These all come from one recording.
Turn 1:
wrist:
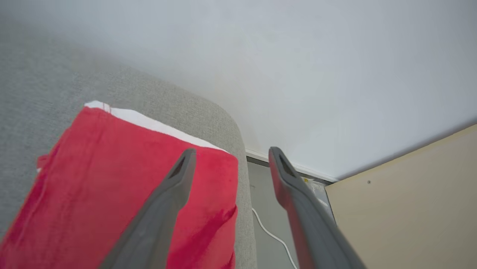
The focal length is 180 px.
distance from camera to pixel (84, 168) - 12.8 cm.
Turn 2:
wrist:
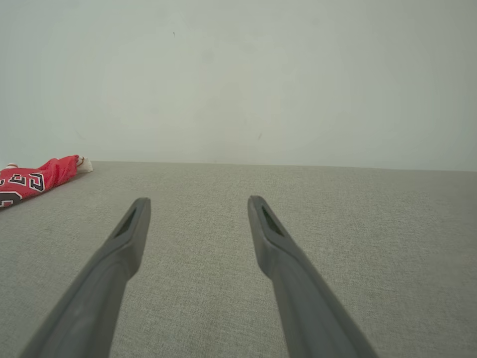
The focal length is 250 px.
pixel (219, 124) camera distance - 61.3 cm.
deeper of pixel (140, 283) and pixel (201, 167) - Pixel (201, 167).
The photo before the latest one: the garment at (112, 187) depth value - 13.6 cm.
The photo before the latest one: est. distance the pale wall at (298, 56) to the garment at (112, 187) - 40.0 cm.
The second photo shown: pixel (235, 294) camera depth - 20.7 cm.
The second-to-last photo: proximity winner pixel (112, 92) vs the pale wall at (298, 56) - Pixel (112, 92).
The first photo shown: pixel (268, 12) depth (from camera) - 33.1 cm.
